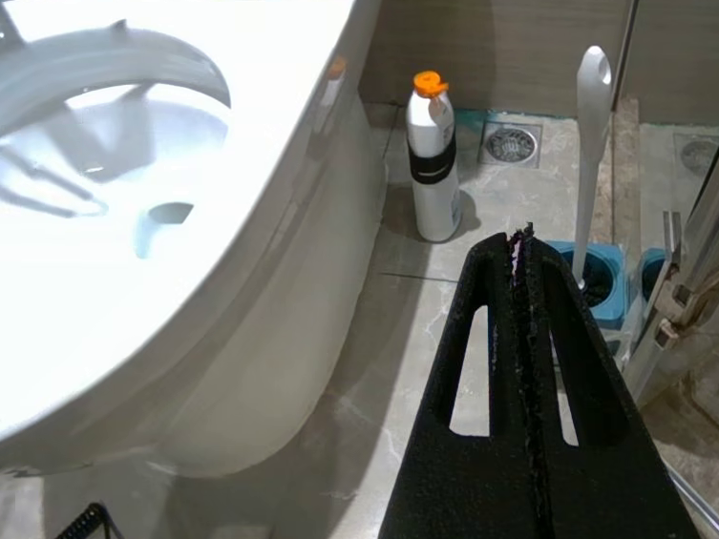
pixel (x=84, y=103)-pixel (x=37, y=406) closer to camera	Pixel (x=37, y=406)
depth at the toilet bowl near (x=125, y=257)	65.0 cm
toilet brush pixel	(x=589, y=150)
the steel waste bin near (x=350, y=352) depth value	No steel waste bin in view
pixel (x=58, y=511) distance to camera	73.8 cm
